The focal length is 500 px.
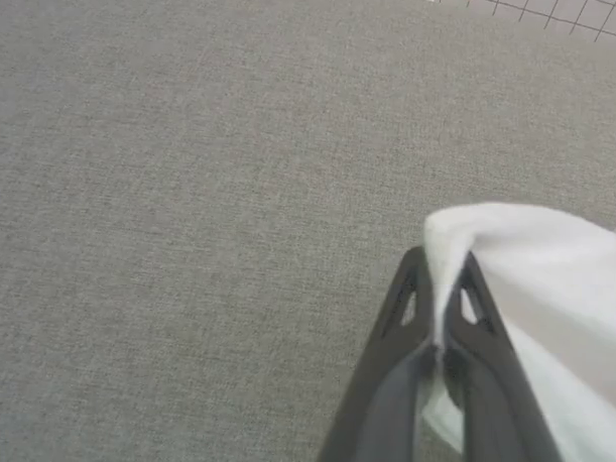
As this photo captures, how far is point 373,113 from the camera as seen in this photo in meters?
0.273

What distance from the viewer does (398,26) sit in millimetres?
326

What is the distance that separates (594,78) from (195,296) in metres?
0.284

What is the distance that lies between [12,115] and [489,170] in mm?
239

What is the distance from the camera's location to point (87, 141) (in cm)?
26.6

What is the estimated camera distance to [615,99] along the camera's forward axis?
0.293 meters

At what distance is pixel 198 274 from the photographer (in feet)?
0.721

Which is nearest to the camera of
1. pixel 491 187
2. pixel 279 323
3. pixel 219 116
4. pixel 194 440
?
pixel 194 440

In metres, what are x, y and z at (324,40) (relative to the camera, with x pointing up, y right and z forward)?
(0.118, 0.010, 0.313)

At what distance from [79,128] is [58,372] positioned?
126 mm

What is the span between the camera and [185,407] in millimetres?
191

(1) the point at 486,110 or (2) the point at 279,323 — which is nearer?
(2) the point at 279,323

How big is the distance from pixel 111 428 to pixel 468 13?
0.328 meters

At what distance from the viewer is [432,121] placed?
0.271m

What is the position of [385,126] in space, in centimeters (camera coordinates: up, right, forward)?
(5.6, 4.1, 26.7)

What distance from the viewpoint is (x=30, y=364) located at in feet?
0.659

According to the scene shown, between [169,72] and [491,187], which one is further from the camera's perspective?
[169,72]

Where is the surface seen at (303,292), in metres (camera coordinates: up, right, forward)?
(-0.025, -0.001, 0.213)

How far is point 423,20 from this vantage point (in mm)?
333

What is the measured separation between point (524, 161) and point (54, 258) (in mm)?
223

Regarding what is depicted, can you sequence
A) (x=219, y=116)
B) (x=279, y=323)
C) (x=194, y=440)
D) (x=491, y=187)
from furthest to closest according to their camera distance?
(x=219, y=116) → (x=491, y=187) → (x=279, y=323) → (x=194, y=440)

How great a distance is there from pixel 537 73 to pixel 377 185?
6.05 inches

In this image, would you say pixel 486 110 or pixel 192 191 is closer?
pixel 192 191
